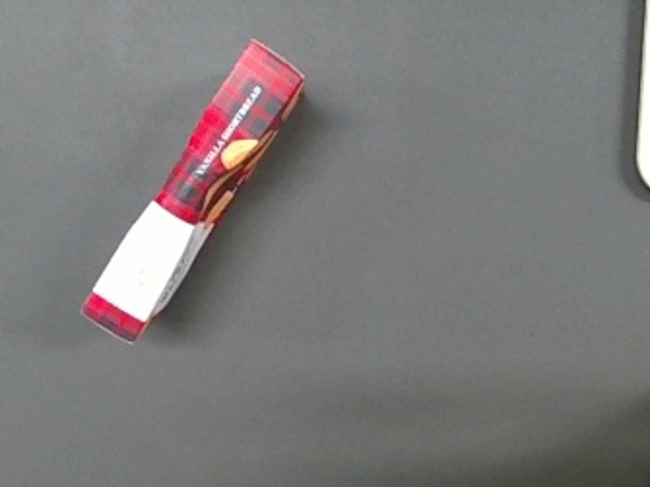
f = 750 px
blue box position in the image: not in the image
point column 245, row 177 depth (from camera) (inches): 22.0
the red cookie box near column 195, row 193 distance to camera (inches): 18.9
